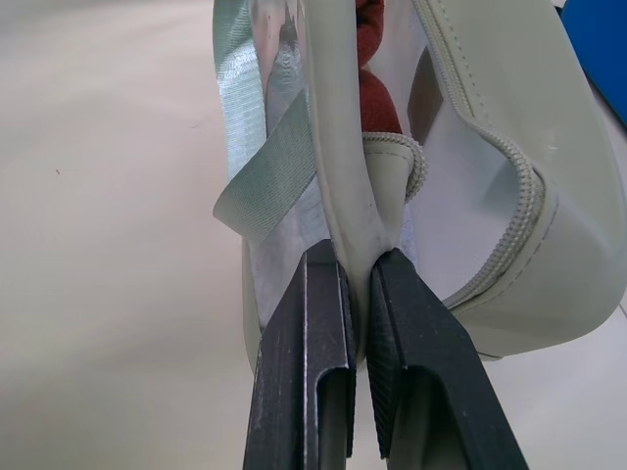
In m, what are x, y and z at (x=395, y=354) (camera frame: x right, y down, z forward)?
(0.014, 0.019, 0.060)

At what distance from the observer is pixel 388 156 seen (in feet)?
0.277

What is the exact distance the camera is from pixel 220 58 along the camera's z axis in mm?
197

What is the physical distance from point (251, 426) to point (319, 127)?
0.055 m

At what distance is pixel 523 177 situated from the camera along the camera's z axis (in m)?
0.081

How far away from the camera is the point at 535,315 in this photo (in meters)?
0.088

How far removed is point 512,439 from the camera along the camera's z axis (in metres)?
0.053

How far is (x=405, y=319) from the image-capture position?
64mm

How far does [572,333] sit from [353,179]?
0.067 m

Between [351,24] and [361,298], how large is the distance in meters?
0.057

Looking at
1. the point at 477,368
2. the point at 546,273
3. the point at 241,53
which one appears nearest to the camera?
the point at 477,368

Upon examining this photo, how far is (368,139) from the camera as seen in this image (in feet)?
0.274

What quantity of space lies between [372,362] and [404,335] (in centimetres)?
1.2

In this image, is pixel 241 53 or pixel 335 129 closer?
pixel 335 129

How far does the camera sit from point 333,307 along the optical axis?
6.6 centimetres

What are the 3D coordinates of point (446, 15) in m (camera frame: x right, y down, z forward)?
(0.039, -0.062, 0.108)

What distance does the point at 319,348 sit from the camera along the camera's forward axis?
0.060m

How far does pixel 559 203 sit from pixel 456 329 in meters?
0.040

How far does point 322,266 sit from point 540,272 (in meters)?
0.047

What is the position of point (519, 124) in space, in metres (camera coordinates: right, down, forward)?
(0.054, -0.028, 0.098)

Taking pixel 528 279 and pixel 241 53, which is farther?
pixel 241 53

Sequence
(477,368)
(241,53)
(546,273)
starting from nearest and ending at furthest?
(477,368)
(546,273)
(241,53)

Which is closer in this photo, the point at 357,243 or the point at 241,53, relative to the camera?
the point at 357,243
